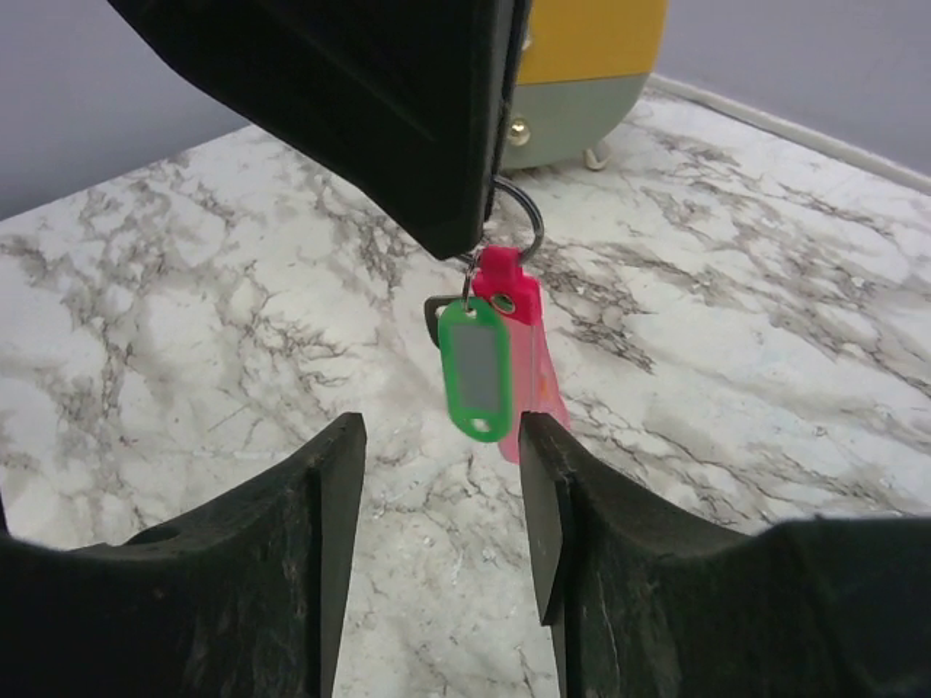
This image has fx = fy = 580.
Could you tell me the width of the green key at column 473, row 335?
0.8 inches
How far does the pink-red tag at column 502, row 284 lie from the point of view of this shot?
6.0 inches
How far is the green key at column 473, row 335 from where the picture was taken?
6.4 inches
